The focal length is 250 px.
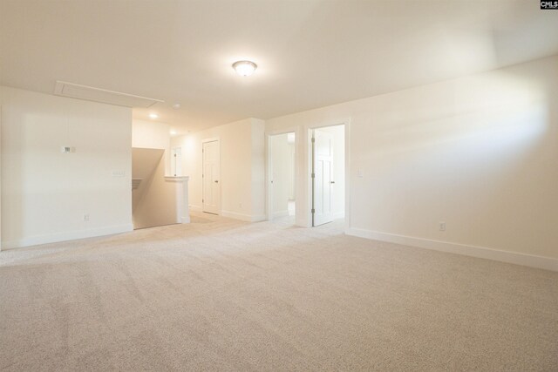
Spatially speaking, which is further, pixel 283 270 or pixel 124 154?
pixel 124 154

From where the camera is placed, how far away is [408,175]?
411cm

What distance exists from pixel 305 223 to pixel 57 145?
15.6 ft

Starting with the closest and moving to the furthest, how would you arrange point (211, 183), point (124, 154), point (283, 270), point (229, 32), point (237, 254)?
point (229, 32) → point (283, 270) → point (237, 254) → point (124, 154) → point (211, 183)

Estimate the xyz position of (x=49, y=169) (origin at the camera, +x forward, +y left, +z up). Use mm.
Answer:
(4234, 3824, 276)

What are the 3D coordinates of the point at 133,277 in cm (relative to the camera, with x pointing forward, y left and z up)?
(278, 159, -100)

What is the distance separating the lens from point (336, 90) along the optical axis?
4.10 meters

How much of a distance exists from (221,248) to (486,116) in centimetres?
412

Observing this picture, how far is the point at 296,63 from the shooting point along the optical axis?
3.13 meters

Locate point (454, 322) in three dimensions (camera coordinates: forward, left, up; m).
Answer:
(1.94, -1.34, -1.04)

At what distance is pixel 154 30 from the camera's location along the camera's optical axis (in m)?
2.41

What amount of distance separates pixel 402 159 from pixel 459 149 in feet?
2.58

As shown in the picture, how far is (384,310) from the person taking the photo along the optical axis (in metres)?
2.11

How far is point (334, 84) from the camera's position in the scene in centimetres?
387

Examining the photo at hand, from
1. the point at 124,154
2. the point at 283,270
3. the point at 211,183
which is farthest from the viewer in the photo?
the point at 211,183

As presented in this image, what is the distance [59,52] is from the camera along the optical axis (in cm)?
284

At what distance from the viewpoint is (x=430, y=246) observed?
12.7 ft

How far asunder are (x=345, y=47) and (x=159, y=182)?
19.9 feet

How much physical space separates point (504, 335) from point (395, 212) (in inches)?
101

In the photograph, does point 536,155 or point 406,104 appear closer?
point 536,155

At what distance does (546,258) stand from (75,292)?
203 inches

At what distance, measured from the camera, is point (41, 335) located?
5.79 ft

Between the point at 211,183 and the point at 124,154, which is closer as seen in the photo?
the point at 124,154
